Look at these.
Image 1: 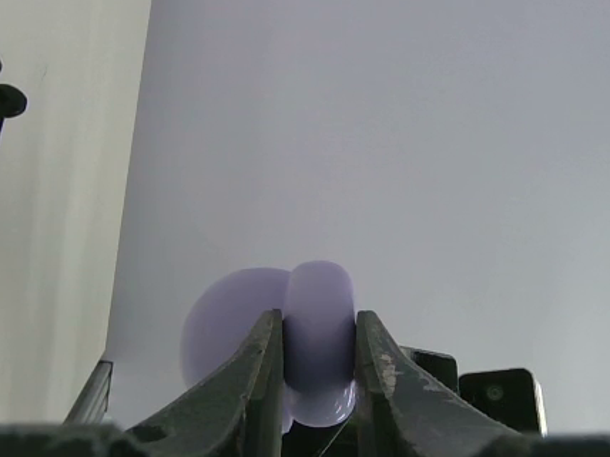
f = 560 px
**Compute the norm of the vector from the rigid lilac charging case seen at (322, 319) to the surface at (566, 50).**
836mm

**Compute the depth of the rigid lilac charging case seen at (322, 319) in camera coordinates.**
140mm

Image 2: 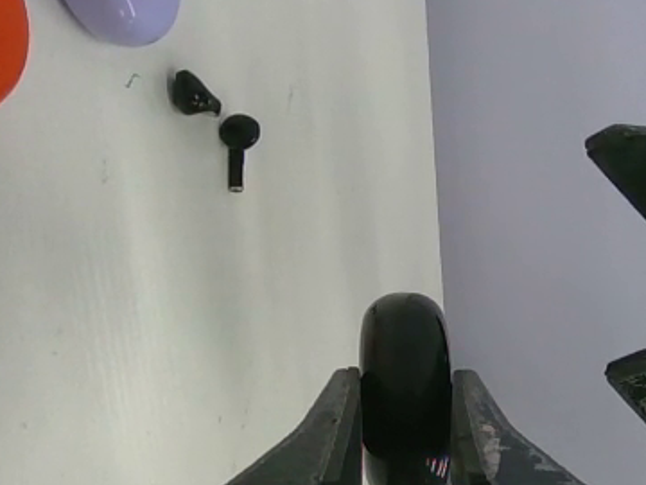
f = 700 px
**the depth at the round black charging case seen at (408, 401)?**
137mm

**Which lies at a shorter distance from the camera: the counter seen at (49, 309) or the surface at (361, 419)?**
the surface at (361, 419)

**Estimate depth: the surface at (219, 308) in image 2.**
300mm

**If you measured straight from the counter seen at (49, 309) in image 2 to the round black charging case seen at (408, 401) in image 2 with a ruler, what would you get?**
120mm

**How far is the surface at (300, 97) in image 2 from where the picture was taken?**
394mm

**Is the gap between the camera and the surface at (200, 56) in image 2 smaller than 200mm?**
no

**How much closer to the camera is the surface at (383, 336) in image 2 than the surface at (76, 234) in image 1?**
340mm

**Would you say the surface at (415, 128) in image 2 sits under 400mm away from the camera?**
no

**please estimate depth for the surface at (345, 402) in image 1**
144mm

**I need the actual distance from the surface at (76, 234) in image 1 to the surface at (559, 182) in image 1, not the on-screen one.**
713mm

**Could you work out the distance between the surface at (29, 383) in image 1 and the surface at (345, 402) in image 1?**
343mm

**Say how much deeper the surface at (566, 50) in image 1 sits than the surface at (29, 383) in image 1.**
416mm

